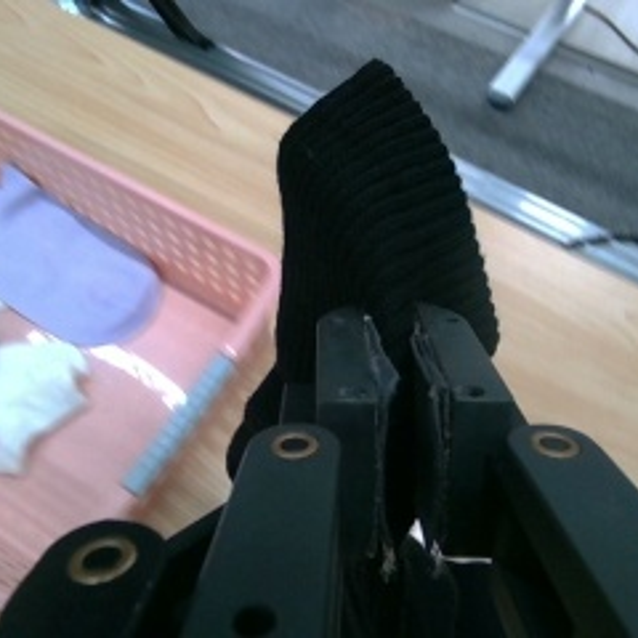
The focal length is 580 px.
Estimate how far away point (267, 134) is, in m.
0.483
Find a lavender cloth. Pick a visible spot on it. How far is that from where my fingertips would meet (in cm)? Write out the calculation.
Where the fingertips would meet: at (382, 352), depth ≈ 11.2 cm
Lavender cloth: at (6, 240), depth ≈ 40.9 cm
Ahead = object depth − fingertip depth = 40.9 − 11.2 = 29.7 cm
Right of the fingertips ≈ -24.3 cm
Down from the fingertips ≈ -6.2 cm
Straight-line distance = √(ahead² + right² + down²) = √(29.7² + (-24.3)² + (-6.2)²) = 38.9 cm
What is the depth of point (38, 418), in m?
0.357
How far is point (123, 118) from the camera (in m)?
0.484
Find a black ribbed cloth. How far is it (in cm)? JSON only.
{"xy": [381, 253], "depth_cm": 9.7}
